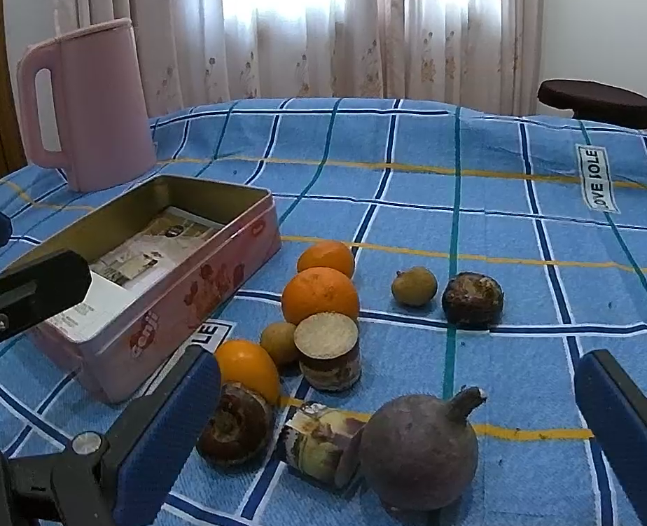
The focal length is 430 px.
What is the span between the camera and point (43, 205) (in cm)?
49.2

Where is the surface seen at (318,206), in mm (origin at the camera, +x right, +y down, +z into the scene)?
(-5, -55, 416)

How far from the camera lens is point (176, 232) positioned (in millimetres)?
394

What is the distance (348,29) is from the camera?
139.4 cm

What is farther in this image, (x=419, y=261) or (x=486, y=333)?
(x=419, y=261)

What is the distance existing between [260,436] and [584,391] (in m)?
0.143

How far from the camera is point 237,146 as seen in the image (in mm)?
547

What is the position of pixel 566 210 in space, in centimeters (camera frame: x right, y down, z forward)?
(23.5, -4.9, 36.7)

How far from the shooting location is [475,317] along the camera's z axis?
25.1cm

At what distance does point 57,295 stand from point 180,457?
0.226 ft

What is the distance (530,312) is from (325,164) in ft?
1.013

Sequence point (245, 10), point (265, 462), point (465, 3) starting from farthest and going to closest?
point (465, 3) > point (245, 10) > point (265, 462)

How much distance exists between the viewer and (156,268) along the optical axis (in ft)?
1.134

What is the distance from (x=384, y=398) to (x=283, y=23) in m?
1.349

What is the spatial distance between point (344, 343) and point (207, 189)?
0.226 metres

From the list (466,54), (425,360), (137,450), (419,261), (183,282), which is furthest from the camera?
(466,54)

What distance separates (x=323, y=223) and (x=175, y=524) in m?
0.280

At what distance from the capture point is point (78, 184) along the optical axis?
0.516 metres

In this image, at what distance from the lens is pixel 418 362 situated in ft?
0.784

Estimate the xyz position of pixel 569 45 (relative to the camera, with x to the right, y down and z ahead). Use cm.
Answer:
(141.9, -128.8, 199.2)

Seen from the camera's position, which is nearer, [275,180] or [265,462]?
[265,462]

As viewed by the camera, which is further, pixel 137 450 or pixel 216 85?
pixel 216 85

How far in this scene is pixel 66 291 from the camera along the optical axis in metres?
0.122
